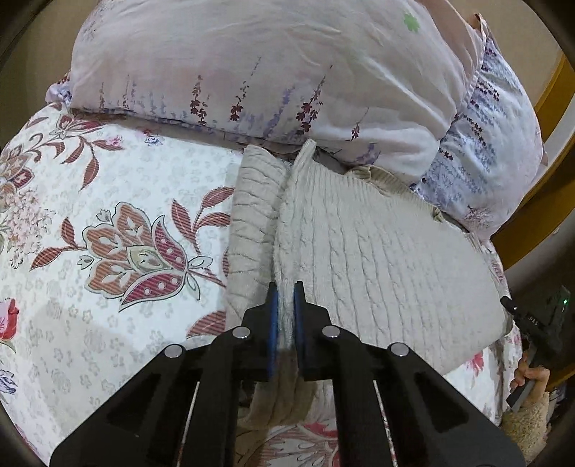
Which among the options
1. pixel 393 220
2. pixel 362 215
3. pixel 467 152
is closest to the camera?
pixel 362 215

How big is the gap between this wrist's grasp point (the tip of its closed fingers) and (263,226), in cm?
4.4

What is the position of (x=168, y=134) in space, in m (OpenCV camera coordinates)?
(-0.121, -0.101, 0.188)

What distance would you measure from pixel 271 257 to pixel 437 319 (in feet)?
0.50

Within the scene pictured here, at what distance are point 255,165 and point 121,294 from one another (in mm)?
134

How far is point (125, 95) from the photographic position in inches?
5.52

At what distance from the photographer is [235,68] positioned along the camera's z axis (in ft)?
0.47

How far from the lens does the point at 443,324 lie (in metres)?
0.15

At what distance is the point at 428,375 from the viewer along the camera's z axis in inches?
1.91

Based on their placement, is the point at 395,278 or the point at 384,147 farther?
the point at 384,147

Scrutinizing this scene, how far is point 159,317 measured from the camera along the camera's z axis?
0.10m

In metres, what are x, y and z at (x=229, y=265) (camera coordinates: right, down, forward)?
(-0.034, 0.019, 0.129)

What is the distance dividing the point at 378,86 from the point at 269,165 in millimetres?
135

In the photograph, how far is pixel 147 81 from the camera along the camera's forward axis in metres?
0.13

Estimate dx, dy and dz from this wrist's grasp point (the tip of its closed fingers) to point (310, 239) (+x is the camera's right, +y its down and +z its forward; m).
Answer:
(0.017, -0.031, 0.021)

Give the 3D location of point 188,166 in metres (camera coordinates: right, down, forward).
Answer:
(-0.087, -0.060, 0.177)

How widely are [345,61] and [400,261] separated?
0.18 metres

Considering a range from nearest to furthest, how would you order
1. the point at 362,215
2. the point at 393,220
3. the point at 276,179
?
the point at 276,179
the point at 362,215
the point at 393,220

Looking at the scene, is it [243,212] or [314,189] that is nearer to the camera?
[243,212]

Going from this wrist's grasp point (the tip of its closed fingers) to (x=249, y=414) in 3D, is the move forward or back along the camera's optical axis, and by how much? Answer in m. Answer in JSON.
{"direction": "back", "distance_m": 0.054}

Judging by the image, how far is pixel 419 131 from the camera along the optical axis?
0.22m

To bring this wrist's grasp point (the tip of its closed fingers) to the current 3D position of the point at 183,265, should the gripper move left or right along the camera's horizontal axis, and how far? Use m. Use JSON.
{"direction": "left", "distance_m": 0.065}

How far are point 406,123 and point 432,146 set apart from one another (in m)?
0.08

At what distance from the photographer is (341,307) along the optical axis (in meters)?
0.13

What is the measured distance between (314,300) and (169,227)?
107 millimetres

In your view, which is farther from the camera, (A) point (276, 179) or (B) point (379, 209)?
(B) point (379, 209)

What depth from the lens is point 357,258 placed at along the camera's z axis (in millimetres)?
157
